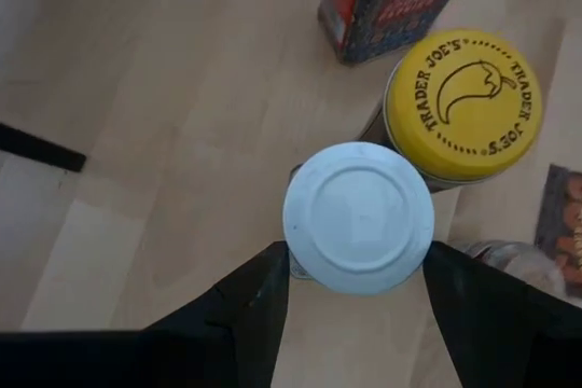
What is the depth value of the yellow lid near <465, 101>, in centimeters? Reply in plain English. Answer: In this image, the depth of the yellow lid near <465, 101> is roughly 11.0 cm.
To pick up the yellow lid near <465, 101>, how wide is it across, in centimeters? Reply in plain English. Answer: The physical width of the yellow lid near <465, 101> comes out to 5.1 cm.
